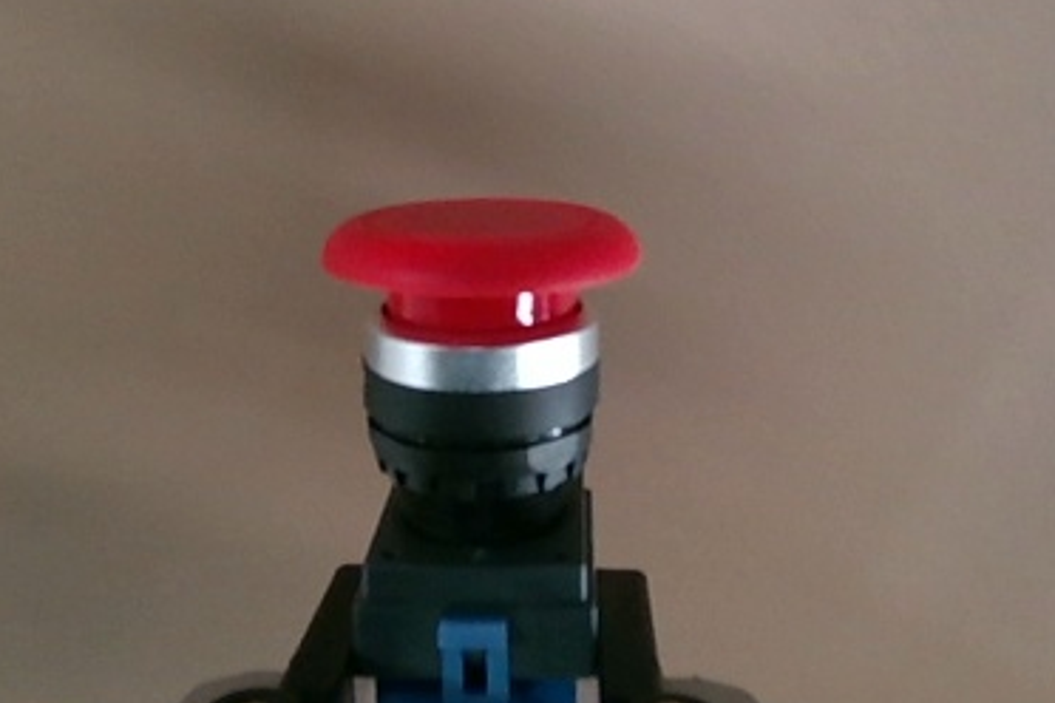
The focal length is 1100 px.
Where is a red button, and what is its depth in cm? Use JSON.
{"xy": [483, 270], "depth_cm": 12.5}
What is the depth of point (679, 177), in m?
0.346
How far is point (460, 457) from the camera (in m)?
0.128
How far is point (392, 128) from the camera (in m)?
0.338
